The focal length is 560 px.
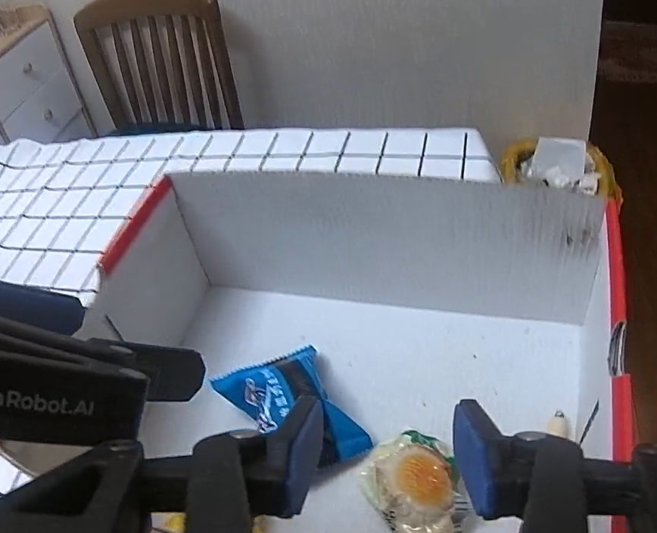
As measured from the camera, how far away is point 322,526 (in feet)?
0.838

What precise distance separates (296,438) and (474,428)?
3.5 centimetres

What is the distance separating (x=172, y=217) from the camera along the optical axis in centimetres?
33.4

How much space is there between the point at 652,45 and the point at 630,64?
266 mm

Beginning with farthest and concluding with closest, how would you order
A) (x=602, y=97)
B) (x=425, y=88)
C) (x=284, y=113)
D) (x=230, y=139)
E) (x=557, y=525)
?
(x=602, y=97) → (x=284, y=113) → (x=425, y=88) → (x=230, y=139) → (x=557, y=525)

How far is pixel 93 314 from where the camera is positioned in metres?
0.270

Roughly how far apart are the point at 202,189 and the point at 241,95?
0.942 meters

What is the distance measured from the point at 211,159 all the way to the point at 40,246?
7.08 inches

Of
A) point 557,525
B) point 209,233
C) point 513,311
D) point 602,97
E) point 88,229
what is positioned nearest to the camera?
point 557,525

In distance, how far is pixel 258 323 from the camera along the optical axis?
14.06 inches

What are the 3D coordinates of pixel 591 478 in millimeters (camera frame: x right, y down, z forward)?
(42, 35, 80)

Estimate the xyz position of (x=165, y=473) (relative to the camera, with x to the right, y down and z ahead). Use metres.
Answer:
(-0.027, 0.034, 0.086)

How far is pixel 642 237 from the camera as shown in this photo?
127.5cm

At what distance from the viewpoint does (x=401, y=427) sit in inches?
11.39

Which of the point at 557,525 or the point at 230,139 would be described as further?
the point at 230,139

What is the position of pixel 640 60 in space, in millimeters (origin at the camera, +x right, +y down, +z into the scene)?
(1236, -852, 1913)

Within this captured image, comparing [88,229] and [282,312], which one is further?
[88,229]

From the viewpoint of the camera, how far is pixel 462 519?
0.760 ft

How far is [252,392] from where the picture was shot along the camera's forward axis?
28.7 centimetres

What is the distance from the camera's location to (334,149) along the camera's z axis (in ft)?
1.600

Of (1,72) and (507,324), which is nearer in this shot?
(507,324)

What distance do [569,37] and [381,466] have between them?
99.5cm

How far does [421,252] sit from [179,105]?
101.4 centimetres
